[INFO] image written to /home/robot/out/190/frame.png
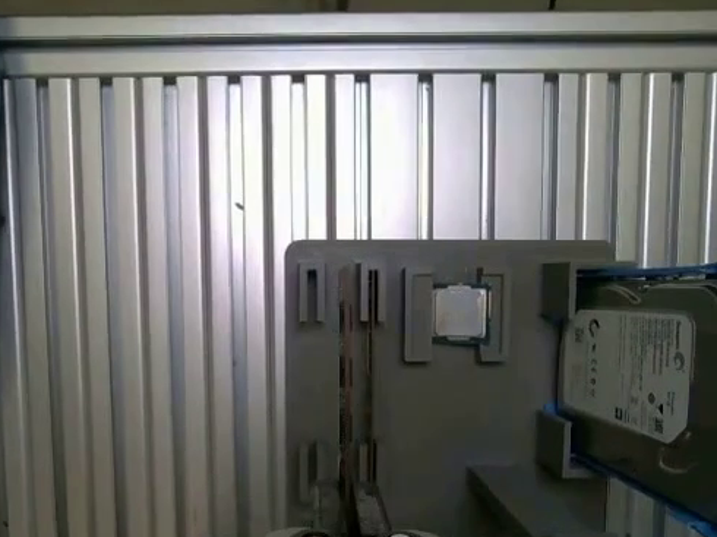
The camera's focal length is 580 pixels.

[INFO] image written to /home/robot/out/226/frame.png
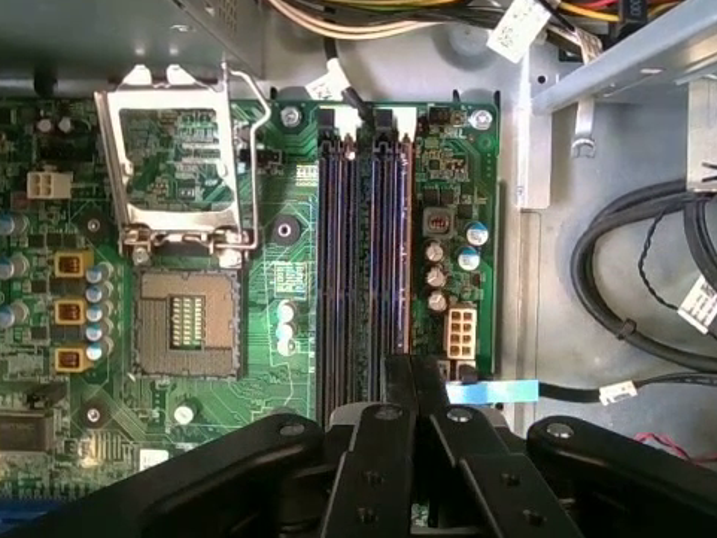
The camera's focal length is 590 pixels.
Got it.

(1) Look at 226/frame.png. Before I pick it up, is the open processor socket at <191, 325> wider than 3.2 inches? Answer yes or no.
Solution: No.
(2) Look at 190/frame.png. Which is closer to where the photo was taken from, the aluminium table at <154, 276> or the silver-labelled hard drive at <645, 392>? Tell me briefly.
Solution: The silver-labelled hard drive, by the look of it.
